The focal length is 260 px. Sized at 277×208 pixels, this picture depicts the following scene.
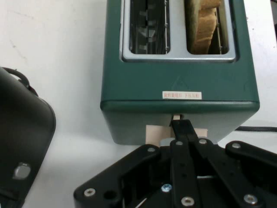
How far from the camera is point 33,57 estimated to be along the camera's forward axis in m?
0.395

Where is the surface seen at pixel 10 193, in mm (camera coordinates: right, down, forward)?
(-140, 98, 291)

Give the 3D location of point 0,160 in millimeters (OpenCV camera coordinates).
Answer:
(-132, 54, 252)

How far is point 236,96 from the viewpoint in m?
0.203

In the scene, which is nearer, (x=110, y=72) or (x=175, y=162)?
(x=175, y=162)

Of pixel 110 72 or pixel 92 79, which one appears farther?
pixel 92 79

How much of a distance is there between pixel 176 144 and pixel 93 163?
0.212m

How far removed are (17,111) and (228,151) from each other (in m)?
0.207

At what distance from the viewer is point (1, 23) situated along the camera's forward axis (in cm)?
41.9

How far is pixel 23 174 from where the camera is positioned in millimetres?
296

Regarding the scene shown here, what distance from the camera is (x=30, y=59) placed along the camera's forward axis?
0.394 m

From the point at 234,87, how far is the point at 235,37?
0.156ft

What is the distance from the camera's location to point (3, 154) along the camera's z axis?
0.254m

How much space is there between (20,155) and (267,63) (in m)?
0.347

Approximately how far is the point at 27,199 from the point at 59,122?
0.330 feet

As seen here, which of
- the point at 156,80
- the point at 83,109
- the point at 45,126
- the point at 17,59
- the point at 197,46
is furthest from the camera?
the point at 17,59

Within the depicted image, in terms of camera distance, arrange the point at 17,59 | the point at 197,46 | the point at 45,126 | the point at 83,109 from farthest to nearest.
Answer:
the point at 17,59 > the point at 83,109 > the point at 45,126 > the point at 197,46

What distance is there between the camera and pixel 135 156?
139 millimetres

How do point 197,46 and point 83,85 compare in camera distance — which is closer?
point 197,46

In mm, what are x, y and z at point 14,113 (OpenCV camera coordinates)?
(-121, 9, 256)

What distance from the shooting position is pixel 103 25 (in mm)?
415

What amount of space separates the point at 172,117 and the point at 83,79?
0.666 feet

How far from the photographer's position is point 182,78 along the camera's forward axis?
20.8 cm
